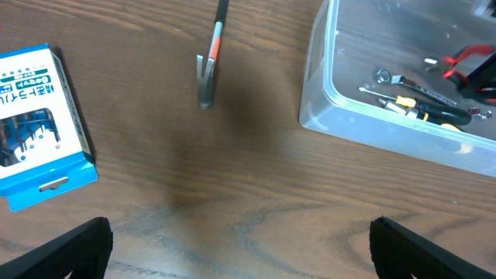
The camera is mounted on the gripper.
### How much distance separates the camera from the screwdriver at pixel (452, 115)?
About 0.316 m

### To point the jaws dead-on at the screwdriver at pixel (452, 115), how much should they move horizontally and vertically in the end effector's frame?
Right 0.257 m, down 0.039 m

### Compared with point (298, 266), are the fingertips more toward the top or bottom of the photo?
Top

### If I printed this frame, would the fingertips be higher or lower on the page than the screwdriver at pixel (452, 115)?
Lower

